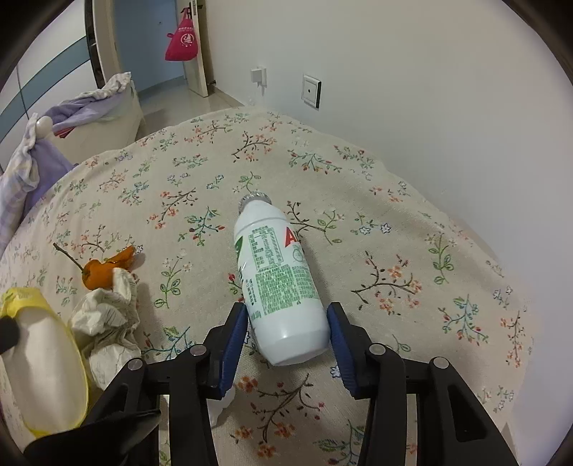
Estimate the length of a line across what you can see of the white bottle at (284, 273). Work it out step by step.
True size ≈ 4.0 cm
Opposite edges: (241, 288), (308, 266)
Size in the image = √((308 - 241)² + (288 - 266)²) = 71 px
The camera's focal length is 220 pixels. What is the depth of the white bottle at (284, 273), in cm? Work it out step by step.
Distance = focal length × true size / size in the image = 220 × 4.0 / 71 = 12.4 cm
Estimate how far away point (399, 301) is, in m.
0.137
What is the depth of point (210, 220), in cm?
18.1
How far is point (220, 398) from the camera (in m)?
0.064
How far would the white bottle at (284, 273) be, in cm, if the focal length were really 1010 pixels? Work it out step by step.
Distance = focal length × true size / size in the image = 1010 × 4.0 / 71 = 56.9 cm
